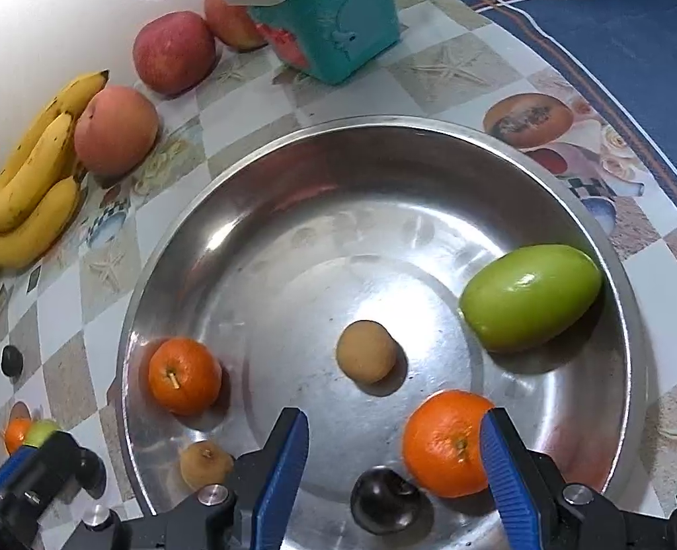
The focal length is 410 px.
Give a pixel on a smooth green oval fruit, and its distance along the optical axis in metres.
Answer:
(532, 296), 0.126 metres

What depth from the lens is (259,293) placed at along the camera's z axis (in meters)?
0.203

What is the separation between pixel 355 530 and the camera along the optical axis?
147 mm

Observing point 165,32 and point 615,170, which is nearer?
point 615,170

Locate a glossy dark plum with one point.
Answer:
(383,499)

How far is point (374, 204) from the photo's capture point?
0.196 metres

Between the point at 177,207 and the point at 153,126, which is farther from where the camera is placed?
the point at 153,126

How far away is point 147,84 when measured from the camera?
0.936ft

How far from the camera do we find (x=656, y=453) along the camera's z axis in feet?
0.378

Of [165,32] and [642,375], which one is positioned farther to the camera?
[165,32]

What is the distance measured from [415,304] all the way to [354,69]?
0.163 m

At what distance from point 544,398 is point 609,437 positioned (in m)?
0.036

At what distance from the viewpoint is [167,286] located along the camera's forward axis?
0.647 ft

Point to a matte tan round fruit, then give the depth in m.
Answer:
(367,352), 0.153 m

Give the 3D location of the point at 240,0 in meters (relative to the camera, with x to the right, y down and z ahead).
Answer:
(-0.056, -0.145, 0.174)

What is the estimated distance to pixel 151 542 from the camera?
0.063 metres

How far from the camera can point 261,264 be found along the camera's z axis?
20.7cm

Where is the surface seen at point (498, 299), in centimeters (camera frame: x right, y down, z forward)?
(5.5, 0.8, 13.2)

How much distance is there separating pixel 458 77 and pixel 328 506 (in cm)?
24.0

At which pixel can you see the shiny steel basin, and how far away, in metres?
(619,285), 0.119 metres

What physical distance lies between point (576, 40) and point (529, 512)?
27.5 cm
